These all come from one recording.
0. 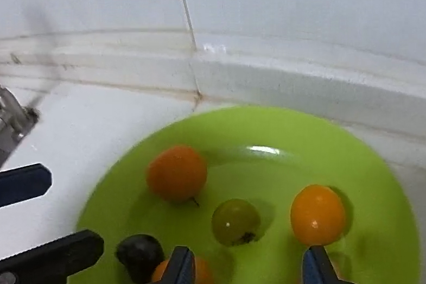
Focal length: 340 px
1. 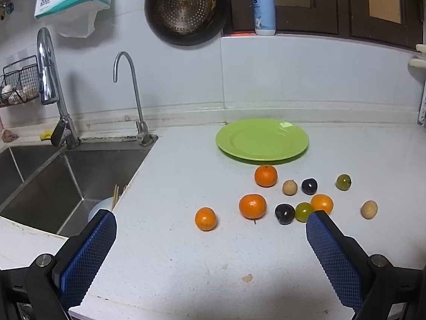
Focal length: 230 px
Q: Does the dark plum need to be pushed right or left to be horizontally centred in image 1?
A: Left
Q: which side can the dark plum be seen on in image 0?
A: Left
